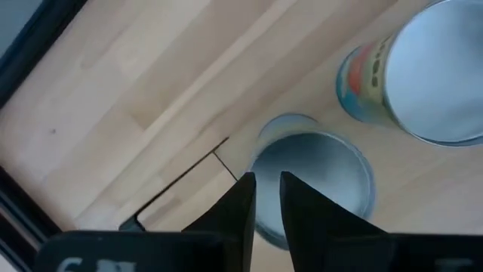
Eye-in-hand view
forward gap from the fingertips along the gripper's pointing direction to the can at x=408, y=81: 30 millimetres
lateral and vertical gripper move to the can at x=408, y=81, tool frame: right 74 millimetres / up 40 millimetres
